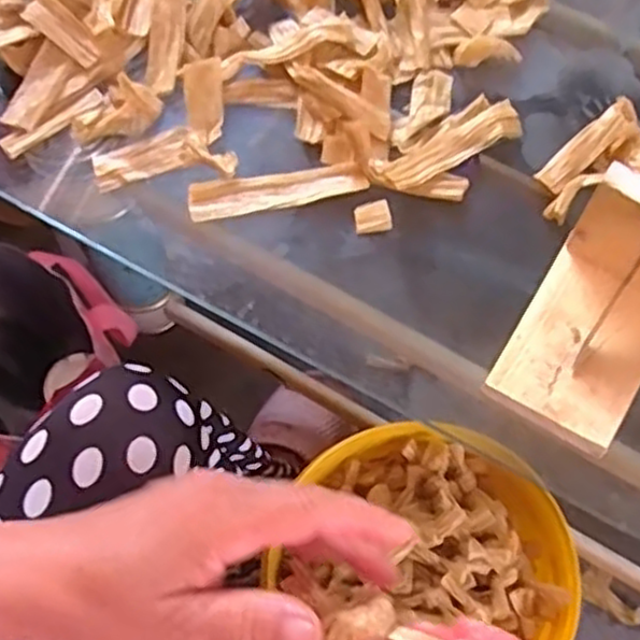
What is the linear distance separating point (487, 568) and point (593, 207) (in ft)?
1.049

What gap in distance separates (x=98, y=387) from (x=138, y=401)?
0.99 inches

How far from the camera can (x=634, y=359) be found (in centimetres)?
44.1

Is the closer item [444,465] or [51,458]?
[51,458]

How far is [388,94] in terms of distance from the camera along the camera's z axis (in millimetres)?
518

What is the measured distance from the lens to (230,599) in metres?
0.272

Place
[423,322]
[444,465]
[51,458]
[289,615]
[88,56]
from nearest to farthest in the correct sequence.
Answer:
[289,615], [51,458], [423,322], [88,56], [444,465]

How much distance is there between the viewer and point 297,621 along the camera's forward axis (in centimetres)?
26.6

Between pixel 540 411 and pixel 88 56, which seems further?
pixel 88 56

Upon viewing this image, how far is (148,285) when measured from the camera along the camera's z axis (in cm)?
77.7

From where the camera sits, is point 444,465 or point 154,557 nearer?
point 154,557

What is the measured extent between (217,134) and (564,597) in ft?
1.470

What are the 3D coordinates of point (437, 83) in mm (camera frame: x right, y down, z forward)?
(80, -160, 532)

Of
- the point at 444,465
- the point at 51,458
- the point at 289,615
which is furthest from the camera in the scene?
the point at 444,465

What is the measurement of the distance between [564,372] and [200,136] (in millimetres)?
274

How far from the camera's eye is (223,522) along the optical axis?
0.902ft

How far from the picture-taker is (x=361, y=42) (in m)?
0.533

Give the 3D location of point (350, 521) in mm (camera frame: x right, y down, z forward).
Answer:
(11, 76, 285)

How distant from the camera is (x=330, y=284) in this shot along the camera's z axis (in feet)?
1.562

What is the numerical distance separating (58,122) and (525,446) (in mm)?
360

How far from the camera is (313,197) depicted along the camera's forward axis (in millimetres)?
498

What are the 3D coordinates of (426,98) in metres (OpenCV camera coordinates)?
(0.071, -0.148, 0.525)

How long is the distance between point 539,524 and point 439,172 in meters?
0.335
